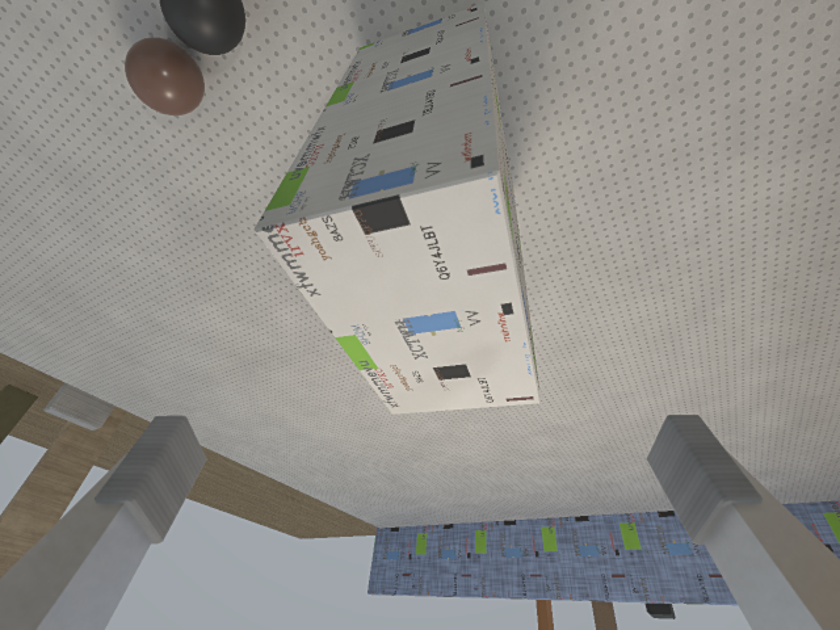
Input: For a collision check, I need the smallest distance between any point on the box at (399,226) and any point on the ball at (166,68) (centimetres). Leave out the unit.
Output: 10.2
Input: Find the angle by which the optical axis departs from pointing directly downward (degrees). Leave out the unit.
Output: 49
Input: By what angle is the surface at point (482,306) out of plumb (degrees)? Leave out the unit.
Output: 90
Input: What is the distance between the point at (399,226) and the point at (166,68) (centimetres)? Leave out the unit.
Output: 21.9
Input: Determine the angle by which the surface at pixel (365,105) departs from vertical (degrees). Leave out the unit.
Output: 0
